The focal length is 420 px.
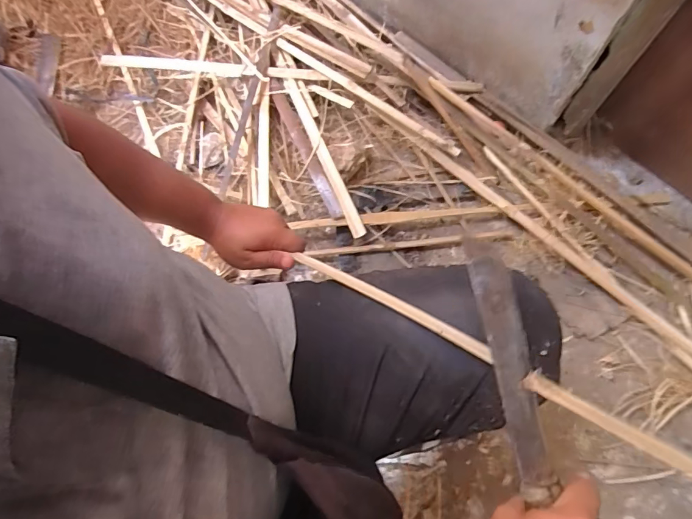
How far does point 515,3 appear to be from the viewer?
0.767 meters

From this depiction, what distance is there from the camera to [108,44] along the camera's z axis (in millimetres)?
1047

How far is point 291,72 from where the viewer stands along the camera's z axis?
3.134 ft

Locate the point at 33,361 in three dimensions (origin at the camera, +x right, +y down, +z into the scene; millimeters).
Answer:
(-148, 48, 199)

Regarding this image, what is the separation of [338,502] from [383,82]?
33.75 inches

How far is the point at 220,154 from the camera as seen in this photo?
947 mm

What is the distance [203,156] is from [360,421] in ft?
2.463

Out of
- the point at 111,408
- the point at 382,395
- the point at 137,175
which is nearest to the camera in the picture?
the point at 111,408

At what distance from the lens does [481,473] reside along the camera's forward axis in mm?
733

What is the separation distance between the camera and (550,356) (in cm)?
41.5

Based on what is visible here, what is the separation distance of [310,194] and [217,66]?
1.216 feet

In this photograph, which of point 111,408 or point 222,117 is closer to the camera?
point 111,408

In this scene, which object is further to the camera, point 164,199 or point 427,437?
point 164,199

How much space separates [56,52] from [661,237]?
1497 millimetres

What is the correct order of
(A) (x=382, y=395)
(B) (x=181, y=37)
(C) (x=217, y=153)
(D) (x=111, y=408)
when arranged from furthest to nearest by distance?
(B) (x=181, y=37)
(C) (x=217, y=153)
(A) (x=382, y=395)
(D) (x=111, y=408)

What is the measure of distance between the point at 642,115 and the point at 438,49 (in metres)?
0.457

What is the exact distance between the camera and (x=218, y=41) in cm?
102.6

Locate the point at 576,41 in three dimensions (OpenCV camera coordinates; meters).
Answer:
(0.400, -0.378, 0.729)

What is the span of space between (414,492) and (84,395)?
0.656 m

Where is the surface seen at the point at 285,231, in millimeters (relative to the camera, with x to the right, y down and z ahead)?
(-73, -34, 509)

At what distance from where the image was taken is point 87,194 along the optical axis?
25.8cm

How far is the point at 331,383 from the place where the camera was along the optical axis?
1.357 feet

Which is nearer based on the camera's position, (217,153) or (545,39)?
(545,39)
